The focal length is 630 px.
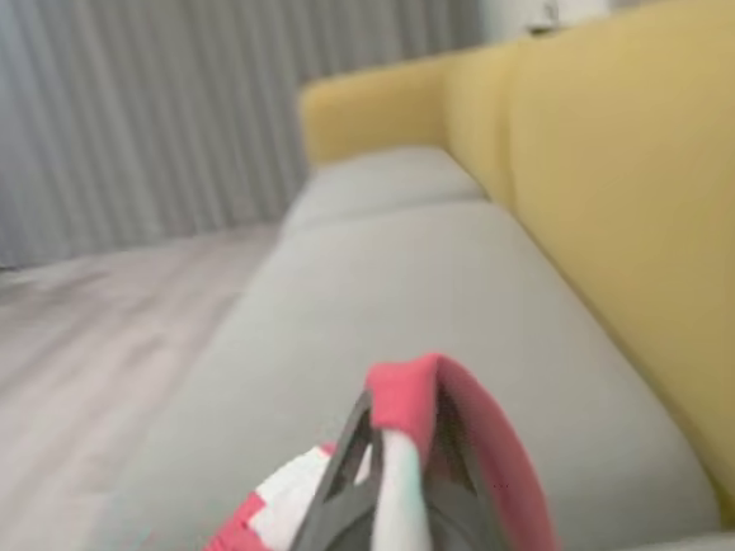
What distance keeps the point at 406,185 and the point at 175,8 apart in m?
2.15

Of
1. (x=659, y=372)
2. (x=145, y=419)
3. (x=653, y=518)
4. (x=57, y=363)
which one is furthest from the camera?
(x=57, y=363)

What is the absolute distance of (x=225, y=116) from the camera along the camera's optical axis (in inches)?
136.71

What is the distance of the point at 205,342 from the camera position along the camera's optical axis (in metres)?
1.94

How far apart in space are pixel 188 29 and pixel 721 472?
3386 millimetres

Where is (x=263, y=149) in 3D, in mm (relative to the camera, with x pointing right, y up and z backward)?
(-558, 673, -3517)

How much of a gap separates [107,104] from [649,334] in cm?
338.1

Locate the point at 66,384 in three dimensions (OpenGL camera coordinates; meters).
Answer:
(-0.875, -0.318, -1.831)

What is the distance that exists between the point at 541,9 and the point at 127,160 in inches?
92.31

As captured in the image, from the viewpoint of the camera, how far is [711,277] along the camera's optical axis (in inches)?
21.10

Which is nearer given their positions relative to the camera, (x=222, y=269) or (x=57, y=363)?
(x=57, y=363)

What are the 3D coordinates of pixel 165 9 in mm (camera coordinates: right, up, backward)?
(-1004, 1319, -3339)

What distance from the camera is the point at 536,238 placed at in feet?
4.08

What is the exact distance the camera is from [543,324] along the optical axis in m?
0.72

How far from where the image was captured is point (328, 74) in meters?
3.41

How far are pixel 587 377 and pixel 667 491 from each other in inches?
5.65

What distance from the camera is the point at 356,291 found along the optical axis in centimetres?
93.4

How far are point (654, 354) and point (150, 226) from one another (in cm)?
334.9

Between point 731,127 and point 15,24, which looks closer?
point 731,127

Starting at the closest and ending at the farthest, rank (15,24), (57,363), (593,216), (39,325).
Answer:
(593,216) < (57,363) < (39,325) < (15,24)

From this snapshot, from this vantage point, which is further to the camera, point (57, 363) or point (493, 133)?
point (57, 363)

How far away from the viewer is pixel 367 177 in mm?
2100

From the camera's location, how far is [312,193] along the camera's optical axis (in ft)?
6.75
